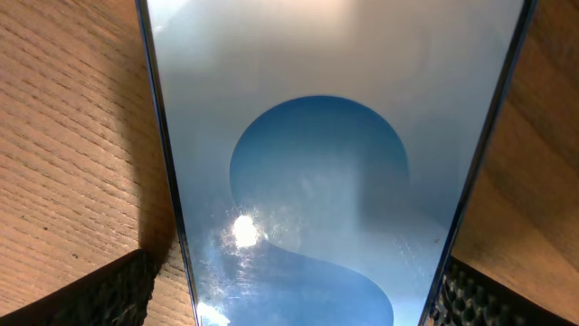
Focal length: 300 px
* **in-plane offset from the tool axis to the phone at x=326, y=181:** right by 1.0 cm / up by 3.6 cm
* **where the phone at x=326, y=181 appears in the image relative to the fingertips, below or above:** above
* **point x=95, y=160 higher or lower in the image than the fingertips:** higher
